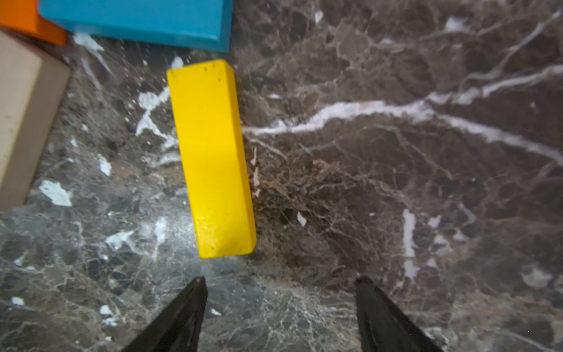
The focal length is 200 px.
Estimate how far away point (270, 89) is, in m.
0.11
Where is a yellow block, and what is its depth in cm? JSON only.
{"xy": [202, 83], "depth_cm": 9.4}
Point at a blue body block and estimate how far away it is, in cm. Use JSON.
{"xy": [190, 23], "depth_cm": 9.2}
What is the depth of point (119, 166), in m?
0.12
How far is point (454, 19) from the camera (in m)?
0.10
